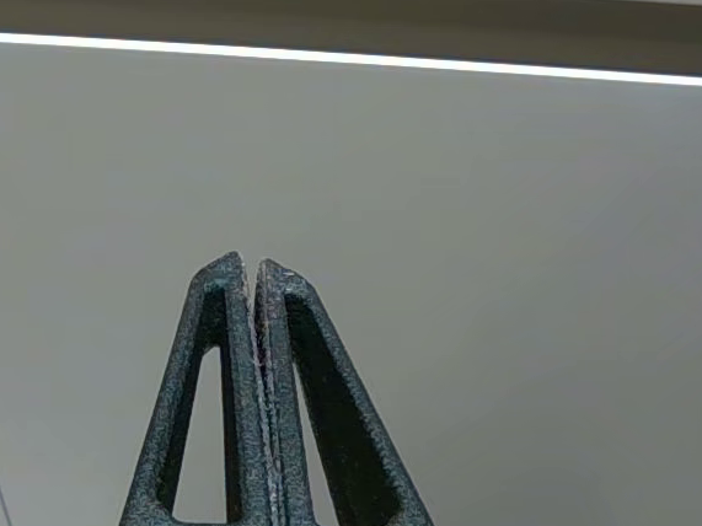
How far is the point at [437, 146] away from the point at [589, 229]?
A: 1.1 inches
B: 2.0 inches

B: 2.0 inches

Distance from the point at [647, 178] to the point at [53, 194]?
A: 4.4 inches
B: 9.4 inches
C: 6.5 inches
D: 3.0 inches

C: 6.5 inches

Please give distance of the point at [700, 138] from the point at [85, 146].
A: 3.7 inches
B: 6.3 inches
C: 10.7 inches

B: 6.3 inches

